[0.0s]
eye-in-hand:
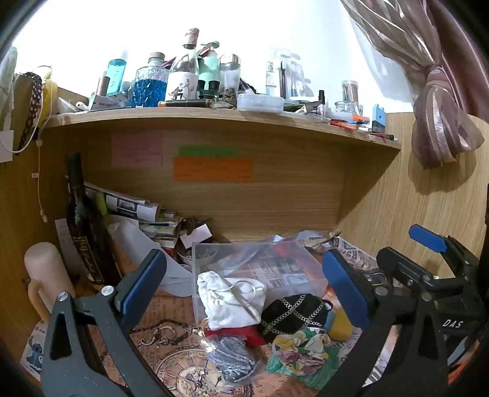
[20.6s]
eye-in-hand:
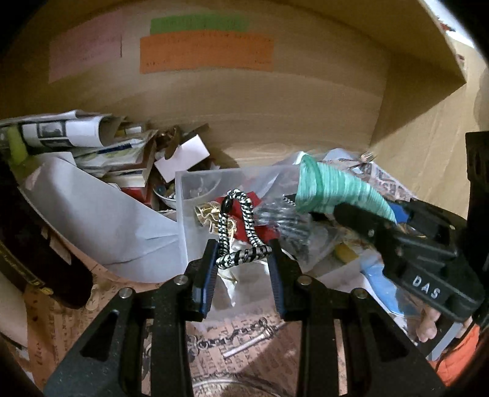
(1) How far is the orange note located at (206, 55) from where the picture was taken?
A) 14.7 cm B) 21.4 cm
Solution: B)
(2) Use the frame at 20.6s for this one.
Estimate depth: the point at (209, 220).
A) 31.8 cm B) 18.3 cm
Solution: B)
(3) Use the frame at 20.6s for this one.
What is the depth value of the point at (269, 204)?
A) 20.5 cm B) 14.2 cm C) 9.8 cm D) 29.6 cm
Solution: A)
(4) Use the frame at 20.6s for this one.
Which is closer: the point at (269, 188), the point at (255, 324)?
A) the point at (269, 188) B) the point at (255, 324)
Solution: B)
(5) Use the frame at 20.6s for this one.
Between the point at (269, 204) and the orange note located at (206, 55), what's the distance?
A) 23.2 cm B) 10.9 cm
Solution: A)
